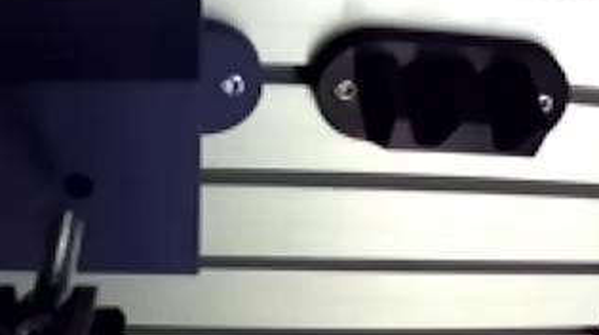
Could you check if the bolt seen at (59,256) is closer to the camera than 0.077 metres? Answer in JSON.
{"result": false}

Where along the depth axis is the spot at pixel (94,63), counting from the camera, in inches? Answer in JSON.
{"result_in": 8}

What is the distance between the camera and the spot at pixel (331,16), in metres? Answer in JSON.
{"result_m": 0.26}

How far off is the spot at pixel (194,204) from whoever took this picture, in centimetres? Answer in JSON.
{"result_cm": 22}

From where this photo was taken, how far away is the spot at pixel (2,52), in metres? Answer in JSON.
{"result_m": 0.20}

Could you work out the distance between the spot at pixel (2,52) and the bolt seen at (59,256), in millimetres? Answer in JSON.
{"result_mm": 66}

